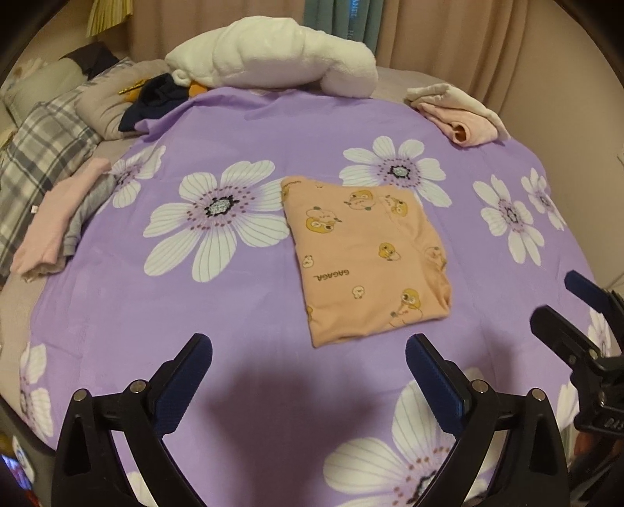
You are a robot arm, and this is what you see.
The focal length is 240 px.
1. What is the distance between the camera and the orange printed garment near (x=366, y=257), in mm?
Roughly 267 mm.
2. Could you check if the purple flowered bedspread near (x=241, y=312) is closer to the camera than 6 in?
No
